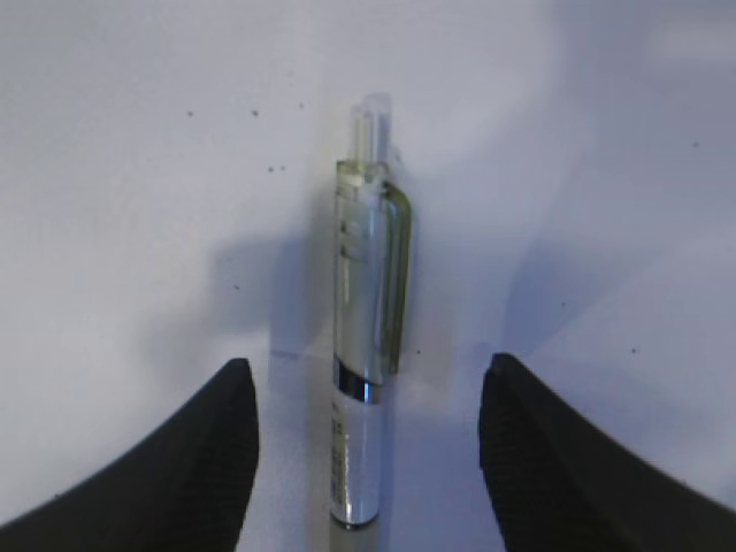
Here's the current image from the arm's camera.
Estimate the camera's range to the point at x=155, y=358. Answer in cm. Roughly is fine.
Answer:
It's about 14 cm away.
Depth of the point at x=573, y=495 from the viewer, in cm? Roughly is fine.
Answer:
It's 7 cm away.
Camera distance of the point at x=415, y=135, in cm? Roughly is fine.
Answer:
It's 12 cm away.
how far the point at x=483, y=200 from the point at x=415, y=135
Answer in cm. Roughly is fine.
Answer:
Looks like 2 cm.
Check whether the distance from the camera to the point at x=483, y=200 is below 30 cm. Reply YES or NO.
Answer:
YES
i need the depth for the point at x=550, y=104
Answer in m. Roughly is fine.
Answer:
Its depth is about 0.12 m.
